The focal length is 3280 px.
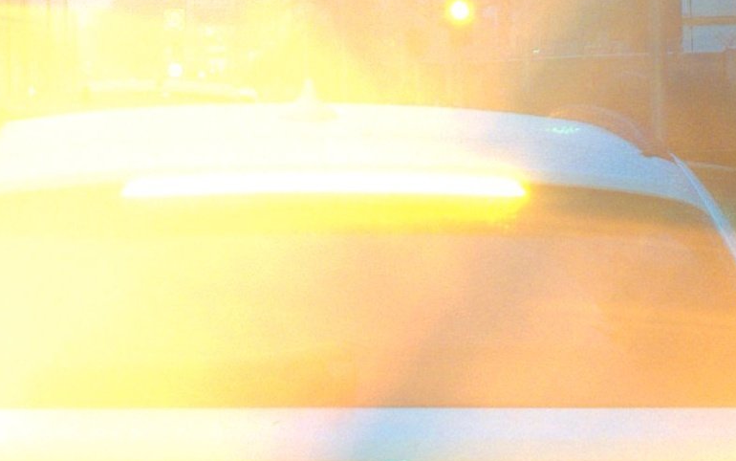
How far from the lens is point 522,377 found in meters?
4.32

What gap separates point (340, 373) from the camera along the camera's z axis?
14.1ft

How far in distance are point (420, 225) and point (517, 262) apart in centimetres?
15

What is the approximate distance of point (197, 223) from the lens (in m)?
4.39

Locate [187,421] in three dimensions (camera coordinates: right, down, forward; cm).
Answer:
(-24, 25, 429)

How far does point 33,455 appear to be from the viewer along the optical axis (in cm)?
427

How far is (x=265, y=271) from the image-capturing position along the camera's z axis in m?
4.29

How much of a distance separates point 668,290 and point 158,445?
0.69 m

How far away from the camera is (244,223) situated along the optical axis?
4350mm

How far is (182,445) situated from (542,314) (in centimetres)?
50

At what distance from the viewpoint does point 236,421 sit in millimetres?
4266

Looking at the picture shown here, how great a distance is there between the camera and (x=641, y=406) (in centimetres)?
425

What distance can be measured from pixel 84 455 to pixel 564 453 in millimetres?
625

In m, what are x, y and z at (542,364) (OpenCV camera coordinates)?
(0.23, 0.17, 4.27)

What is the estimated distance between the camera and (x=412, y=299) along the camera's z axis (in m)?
4.28

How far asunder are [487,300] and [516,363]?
92 mm

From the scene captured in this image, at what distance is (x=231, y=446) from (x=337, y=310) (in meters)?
0.22

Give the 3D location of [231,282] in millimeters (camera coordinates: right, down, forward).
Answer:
(-177, 68, 4268)
